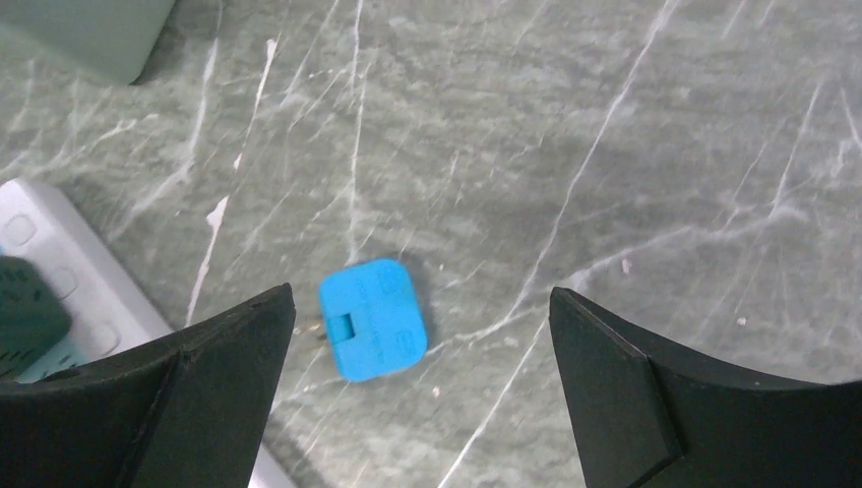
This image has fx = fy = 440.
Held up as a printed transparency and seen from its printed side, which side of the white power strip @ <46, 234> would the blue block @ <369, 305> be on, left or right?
right
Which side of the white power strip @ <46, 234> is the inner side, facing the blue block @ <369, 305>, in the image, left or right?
right
